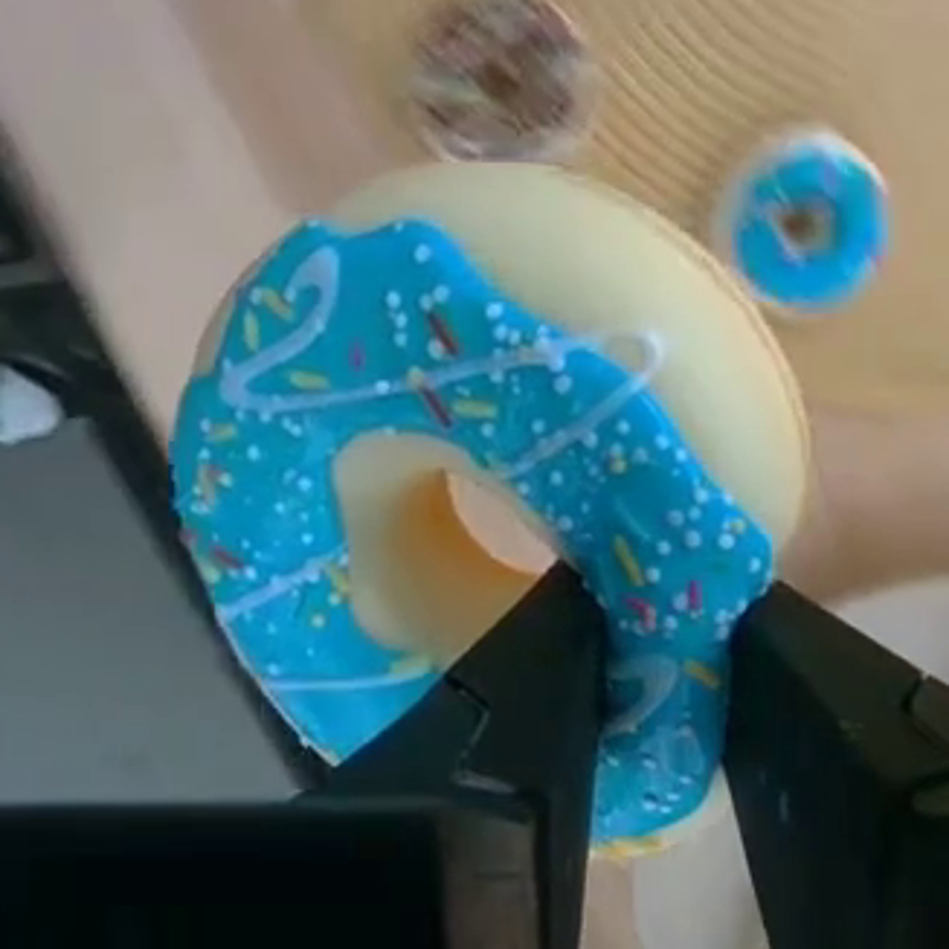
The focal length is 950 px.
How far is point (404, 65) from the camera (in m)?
0.26
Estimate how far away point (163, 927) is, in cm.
3.6
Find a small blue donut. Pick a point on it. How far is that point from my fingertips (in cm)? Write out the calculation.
Where the fingertips would meet: pixel (674, 611), depth ≈ 10.9 cm
Small blue donut: pixel (802, 216), depth ≈ 26.0 cm
Ahead = object depth - fingertip depth = 26.0 - 10.9 = 15.1 cm
Right of the fingertips ≈ 5.0 cm
Down from the fingertips ≈ -8.3 cm
Straight-line distance = √(ahead² + right² + down²) = √(15.1² + 5.0² + (-8.3)²) = 17.9 cm
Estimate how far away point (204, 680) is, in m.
0.32
